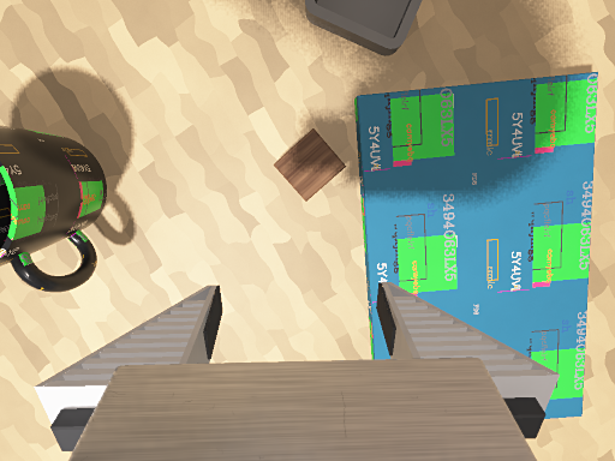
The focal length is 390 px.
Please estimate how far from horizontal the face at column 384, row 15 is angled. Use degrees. 0
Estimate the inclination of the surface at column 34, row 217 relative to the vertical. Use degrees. 1
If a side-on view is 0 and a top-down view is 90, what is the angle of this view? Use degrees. 79
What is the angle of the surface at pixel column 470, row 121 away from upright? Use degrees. 90
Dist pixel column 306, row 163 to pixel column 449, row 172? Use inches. 4
